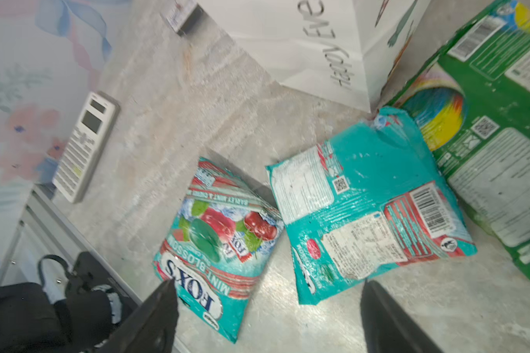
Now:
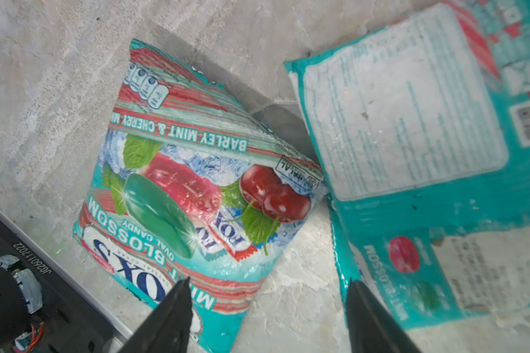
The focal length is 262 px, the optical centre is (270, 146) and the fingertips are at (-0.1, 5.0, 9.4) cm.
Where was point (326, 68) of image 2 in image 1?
[279, 168]
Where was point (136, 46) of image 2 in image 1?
[201, 159]
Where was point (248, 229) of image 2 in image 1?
[247, 243]
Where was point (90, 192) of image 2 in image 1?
[169, 232]
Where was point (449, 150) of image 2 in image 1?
[317, 197]
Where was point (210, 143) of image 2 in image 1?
[232, 202]
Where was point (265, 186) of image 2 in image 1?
[255, 221]
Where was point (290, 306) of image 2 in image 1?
[272, 301]
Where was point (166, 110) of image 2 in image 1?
[213, 188]
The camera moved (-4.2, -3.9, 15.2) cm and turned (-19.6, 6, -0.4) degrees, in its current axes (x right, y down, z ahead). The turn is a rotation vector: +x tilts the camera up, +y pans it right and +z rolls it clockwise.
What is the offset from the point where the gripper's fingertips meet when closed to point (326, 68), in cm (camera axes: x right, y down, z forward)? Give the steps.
Same point in image 1: (279, 168)
Lens distortion: small
Without the rotation = (279, 168) rotated by (19.6, -6, 0.4) degrees = (251, 77)
Shift in x = 251 - 326 = -75 px
Pixels from centre = 251 - 270 = -19 px
Depth = (focal length · move right - pixels from centre · move ahead) / shift = (262 · (-4.2) - (-19) · 15.2) / (-75) = (-1100.4 - (-288.8)) / (-75) = -811.6 / (-75) = 10.8 cm
Right of the camera ≈ 2.4 cm
Down from the camera ≈ -3.0 cm
Offset = (right, down, depth) - fingertips = (2.4, -3.0, 10.8) - (-0.1, 5.0, 9.4) = (2.5, -8.0, 1.4) cm
Between the fingers? no
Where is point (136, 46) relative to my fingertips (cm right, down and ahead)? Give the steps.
Same point in image 1: (201, 159)
Lens distortion: small
Without the rotation = (201, 159) rotated by (19.6, -6, 0.4) degrees = (167, 65)
Shift in x = 167 - 136 = 31 px
Pixels from centre = 167 - 270 = -103 px
Depth = (focal length · move right - pixels from centre · move ahead) / shift = (262 · (-4.2) - (-103) · 15.2) / 31 = (-1100.4 - (-1565.6)) / 31 = 465.2 / 31 = 15.0 cm
Right of the camera ≈ -7.6 cm
Down from the camera ≈ -5.4 cm
Offset = (right, down, depth) - fingertips = (-7.6, -5.4, 15.0) - (-0.1, 5.0, 9.4) = (-7.5, -10.4, 5.6) cm
Between the fingers? no
